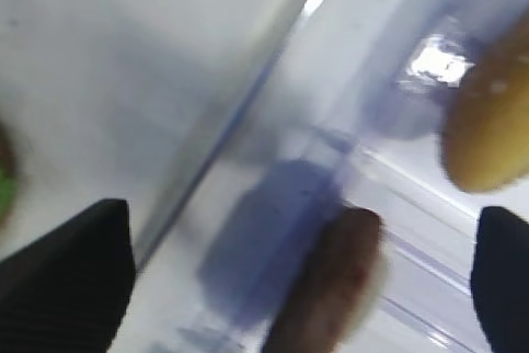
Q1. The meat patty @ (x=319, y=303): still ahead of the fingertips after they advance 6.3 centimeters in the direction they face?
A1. No

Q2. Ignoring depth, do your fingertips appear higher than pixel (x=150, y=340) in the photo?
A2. Yes

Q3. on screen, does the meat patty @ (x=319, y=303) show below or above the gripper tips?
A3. Below

